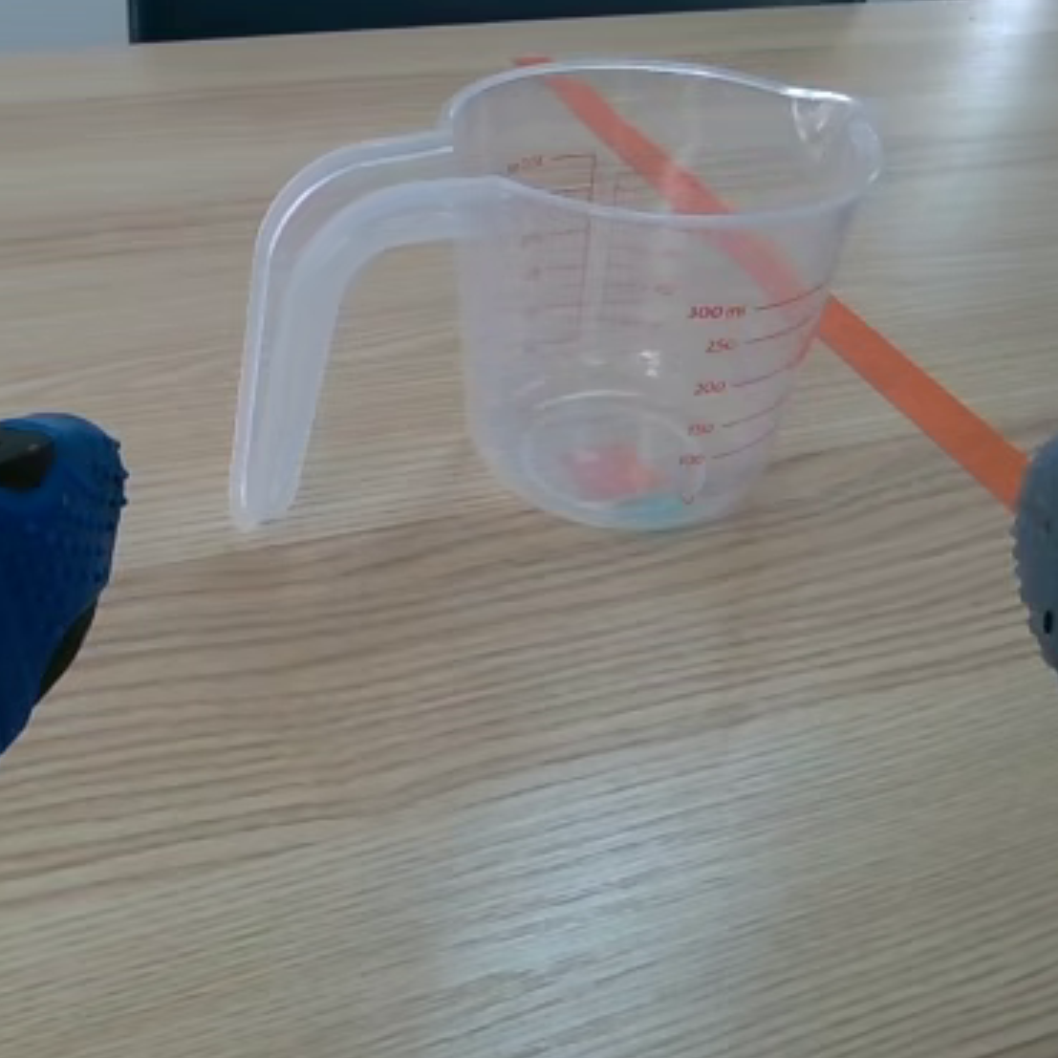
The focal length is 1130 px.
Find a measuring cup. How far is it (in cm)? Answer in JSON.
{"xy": [640, 276], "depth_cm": 21.5}
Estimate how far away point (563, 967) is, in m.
0.184
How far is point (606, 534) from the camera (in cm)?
27.2
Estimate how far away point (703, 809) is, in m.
0.210
